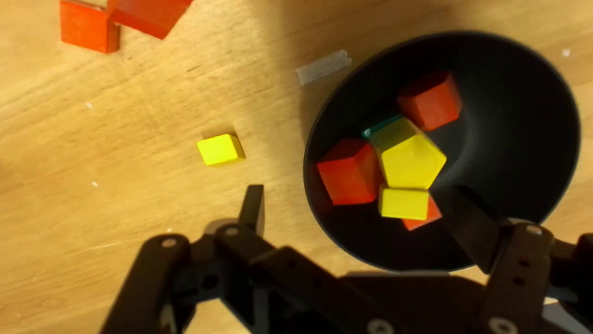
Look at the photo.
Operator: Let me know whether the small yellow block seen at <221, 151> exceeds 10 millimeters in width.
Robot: yes
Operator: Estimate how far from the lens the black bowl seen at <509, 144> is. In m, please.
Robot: 0.251 meters
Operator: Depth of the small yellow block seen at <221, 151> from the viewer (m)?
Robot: 0.266 meters
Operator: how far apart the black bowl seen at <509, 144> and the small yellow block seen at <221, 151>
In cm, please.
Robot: 21.7 centimeters
